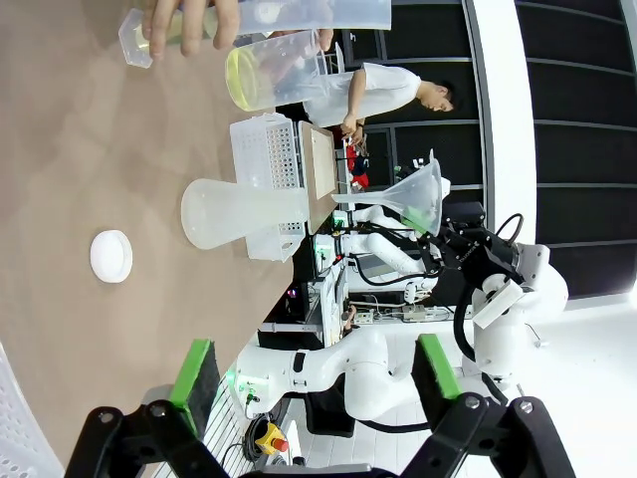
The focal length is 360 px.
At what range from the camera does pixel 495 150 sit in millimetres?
3997

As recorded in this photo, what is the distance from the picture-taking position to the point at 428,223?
454mm

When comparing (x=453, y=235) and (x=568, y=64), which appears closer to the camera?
(x=453, y=235)

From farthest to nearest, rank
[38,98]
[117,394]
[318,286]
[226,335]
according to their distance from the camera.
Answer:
[318,286] > [226,335] > [117,394] > [38,98]

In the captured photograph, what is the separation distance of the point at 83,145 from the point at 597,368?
4.84 metres

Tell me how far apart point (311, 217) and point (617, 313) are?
17.154 ft

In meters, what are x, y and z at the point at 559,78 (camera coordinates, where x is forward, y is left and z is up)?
(3.531, -3.126, 2.156)

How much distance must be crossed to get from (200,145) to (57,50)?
30.4cm

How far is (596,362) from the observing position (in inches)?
128.51

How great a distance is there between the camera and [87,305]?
0.952 feet

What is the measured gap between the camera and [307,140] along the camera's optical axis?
1857 mm

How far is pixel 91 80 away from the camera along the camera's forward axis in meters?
0.29

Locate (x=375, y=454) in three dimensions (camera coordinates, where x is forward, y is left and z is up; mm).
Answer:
(2767, -513, -1829)

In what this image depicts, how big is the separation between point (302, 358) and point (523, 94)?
440.0 cm

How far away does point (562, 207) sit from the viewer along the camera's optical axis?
406.4 cm

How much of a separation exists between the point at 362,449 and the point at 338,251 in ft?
6.37

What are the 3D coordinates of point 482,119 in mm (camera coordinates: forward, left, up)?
(3950, -2041, 1565)

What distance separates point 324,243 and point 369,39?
3.23 meters

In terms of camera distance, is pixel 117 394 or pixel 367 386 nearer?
pixel 117 394

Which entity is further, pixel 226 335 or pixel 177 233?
pixel 226 335

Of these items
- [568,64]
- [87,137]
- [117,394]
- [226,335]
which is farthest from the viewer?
[568,64]

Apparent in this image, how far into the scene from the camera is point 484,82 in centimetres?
376.1

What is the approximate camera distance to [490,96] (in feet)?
12.45
